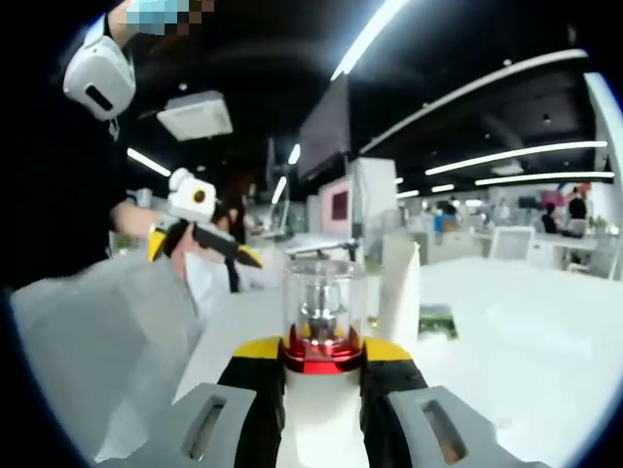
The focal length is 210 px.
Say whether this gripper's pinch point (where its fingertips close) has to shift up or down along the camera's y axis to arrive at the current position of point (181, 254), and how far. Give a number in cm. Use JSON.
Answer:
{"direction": "up", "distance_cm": 3.7}

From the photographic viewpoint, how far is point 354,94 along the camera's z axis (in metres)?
2.46

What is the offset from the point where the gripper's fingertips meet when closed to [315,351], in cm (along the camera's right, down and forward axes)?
(-1.5, -0.8, -4.5)

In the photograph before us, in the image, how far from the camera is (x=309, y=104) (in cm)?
263.9

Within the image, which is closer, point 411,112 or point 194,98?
point 194,98

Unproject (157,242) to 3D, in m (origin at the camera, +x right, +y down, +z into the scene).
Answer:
(-0.189, -0.003, 0.177)

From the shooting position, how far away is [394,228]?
13.136 feet

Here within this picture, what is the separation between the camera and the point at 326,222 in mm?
961

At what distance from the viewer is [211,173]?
433.5cm

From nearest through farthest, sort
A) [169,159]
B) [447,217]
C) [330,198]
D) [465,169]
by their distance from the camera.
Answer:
[330,198], [447,217], [169,159], [465,169]

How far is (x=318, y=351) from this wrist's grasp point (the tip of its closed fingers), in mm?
47

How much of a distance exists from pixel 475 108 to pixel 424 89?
0.99 metres

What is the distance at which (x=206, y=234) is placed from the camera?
0.974ft

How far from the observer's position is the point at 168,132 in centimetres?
246.5

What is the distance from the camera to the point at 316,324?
0.09 m

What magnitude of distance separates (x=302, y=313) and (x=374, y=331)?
0.31 meters

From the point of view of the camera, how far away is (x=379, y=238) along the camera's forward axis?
4314 mm

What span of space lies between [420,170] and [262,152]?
409.0cm

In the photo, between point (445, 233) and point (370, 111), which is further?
point (370, 111)

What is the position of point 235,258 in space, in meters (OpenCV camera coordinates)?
(-0.139, 0.022, 0.301)

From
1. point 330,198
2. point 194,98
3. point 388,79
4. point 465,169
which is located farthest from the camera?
point 465,169

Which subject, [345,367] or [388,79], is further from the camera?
[388,79]

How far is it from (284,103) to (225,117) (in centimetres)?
91.2

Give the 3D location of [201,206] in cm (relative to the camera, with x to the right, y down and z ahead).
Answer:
(-19.6, -6.1, 28.5)

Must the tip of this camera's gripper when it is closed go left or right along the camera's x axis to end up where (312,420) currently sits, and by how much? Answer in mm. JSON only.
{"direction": "left", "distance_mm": 18}

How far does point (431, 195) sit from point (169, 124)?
223.54 inches

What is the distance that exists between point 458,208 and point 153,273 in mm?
4977
